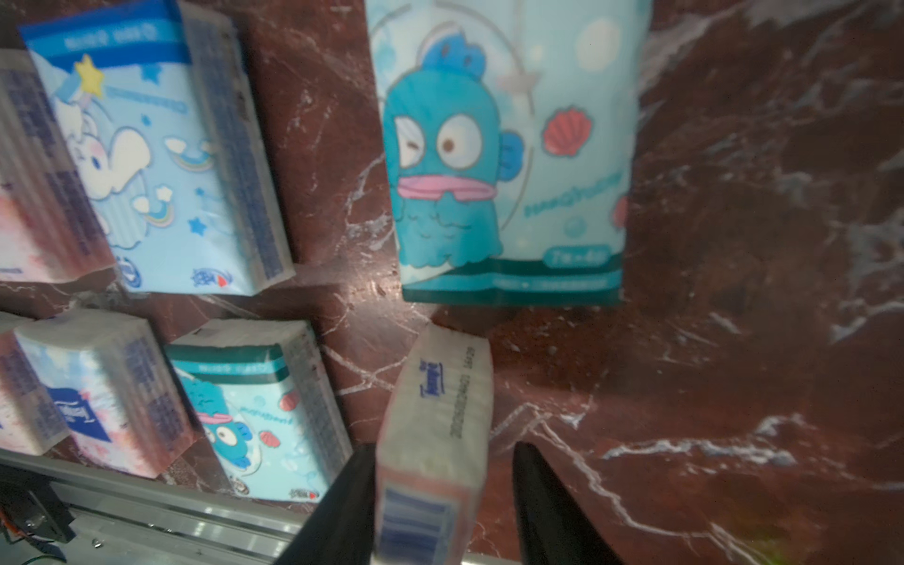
Question: Toward which side of the frame must the metal rail at <146, 517> be moved to get to the pink pack at <436, 391>? Say left or right.
Answer: right

Question: The gripper should line up with the pink pack at <436, 391>. Does that mean moving down or up in the image?
Answer: up

Question: Advancing 19 cm: do the gripper fingertips pass the metal rail at <146, 517>? Return a boolean.
Answer: true

Question: Would carrying the pink pack at <436, 391> to the metal rail at <146, 517> move it farther from the camera or closer to the camera?
Answer: farther

